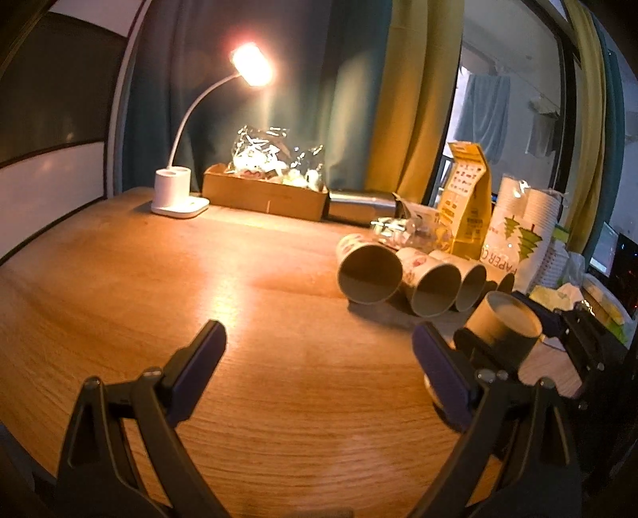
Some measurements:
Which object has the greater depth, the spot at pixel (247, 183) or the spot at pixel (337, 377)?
The more distant is the spot at pixel (247, 183).
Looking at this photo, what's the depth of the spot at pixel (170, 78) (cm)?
Around 34.7 cm.
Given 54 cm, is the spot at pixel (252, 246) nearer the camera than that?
Yes.
